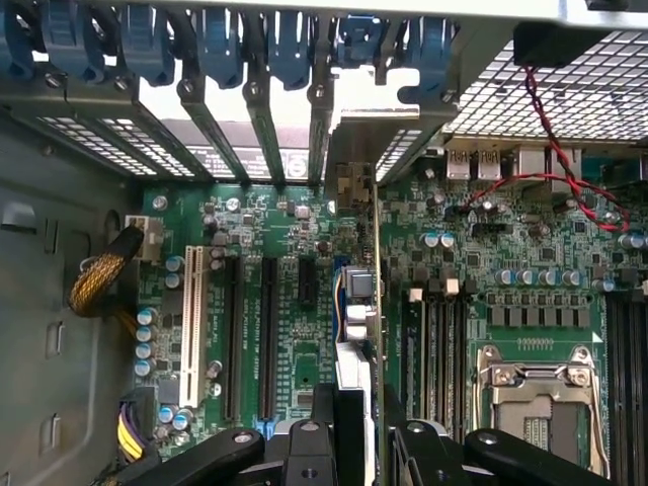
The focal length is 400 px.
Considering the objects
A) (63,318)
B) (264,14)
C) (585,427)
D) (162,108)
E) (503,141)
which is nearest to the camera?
(264,14)

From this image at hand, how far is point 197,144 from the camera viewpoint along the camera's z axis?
170 millimetres

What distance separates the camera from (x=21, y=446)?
0.147m

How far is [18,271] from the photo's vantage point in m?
0.143

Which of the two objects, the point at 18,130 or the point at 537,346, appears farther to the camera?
the point at 537,346

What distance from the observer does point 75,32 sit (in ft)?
0.352

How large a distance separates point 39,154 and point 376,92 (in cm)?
12.9

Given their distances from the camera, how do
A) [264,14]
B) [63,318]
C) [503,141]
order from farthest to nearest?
[503,141]
[63,318]
[264,14]

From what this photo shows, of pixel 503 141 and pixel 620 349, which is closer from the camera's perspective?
pixel 503 141

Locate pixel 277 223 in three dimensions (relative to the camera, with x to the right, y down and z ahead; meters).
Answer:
(-0.026, -0.014, 0.233)

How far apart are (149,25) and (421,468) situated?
131mm

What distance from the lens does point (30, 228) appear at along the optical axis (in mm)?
148

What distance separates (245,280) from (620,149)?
0.220 metres

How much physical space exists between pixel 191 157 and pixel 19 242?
77 millimetres

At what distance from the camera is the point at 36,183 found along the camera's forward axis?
0.496 feet

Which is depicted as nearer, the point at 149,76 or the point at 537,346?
the point at 149,76

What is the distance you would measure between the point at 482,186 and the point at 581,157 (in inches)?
2.26

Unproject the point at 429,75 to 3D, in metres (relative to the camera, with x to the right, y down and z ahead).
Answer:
(0.031, -0.051, 0.117)

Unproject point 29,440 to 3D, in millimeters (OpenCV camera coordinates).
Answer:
(-112, 74, 151)

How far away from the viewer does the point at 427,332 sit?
0.755 ft

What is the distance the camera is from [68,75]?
0.120 metres

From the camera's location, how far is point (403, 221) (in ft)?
0.774

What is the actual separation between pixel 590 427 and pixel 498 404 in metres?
0.056
